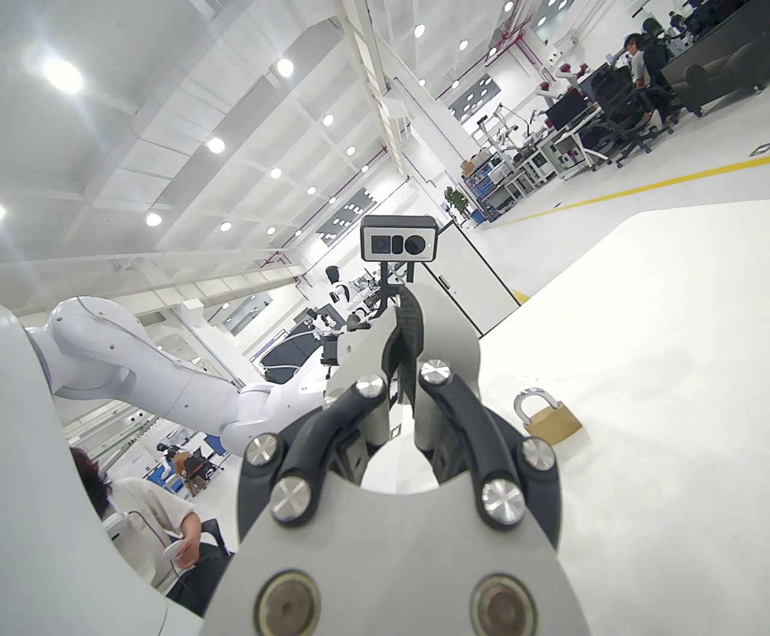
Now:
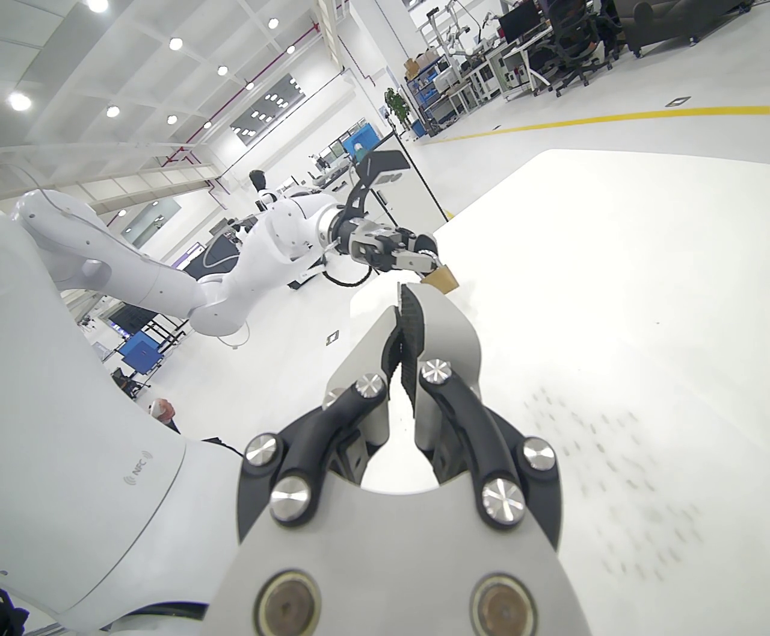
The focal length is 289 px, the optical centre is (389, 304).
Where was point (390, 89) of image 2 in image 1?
[449, 187]
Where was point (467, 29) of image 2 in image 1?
[515, 127]
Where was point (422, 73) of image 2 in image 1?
[477, 170]
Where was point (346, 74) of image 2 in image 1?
[410, 182]
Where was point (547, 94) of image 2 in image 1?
[607, 167]
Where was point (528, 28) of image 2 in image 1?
[576, 113]
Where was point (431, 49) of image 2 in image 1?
[483, 150]
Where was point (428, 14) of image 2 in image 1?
[478, 122]
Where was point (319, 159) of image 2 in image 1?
hidden
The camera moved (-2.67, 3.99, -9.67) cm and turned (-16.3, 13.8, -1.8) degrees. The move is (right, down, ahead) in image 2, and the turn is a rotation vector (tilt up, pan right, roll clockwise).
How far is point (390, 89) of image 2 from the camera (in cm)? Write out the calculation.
Match in image 1: (449, 187)
Lens distortion: small
With the camera's turn undone = (449, 187) rotated by (16.3, -13.8, 1.8) degrees = (388, 81)
Disparity in y = 81 - 89 = -8 px, too small to triangulate
Depth by eye ≈ 593.0 cm
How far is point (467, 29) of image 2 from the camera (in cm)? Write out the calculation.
Match in image 1: (515, 127)
Lens distortion: too large to triangulate
Depth by eye ≈ 519.2 cm
